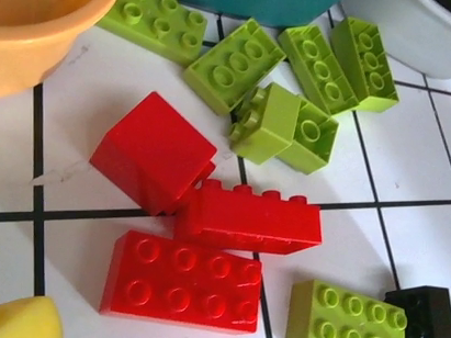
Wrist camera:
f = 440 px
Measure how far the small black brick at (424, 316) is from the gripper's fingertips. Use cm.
17.1 cm
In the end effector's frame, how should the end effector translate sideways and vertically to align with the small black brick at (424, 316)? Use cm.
Right: 8.3 cm and down: 10.7 cm
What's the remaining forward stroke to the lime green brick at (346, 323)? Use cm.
8.7 cm
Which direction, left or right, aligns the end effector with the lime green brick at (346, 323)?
Right
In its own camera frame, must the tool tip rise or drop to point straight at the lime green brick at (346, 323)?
Down
